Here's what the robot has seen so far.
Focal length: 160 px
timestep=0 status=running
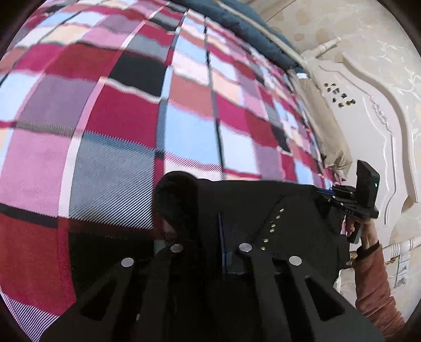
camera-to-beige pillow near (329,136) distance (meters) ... 0.491
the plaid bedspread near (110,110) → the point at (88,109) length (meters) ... 0.019
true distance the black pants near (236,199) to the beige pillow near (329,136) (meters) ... 0.576
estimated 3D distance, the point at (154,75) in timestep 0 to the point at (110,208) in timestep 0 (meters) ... 0.136
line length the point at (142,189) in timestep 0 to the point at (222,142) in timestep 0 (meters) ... 0.104
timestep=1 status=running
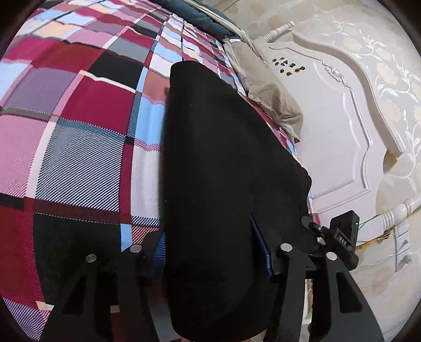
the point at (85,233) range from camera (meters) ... 0.069
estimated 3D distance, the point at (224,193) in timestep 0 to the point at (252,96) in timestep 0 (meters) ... 0.217
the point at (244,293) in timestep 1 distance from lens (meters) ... 0.086
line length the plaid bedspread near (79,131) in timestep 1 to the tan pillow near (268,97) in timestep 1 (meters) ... 0.534
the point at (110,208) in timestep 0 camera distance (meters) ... 0.086
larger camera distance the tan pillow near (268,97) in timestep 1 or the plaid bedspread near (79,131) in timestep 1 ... tan pillow
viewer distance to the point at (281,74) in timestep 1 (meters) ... 0.811
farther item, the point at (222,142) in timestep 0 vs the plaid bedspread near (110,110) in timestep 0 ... point at (222,142) in timestep 0
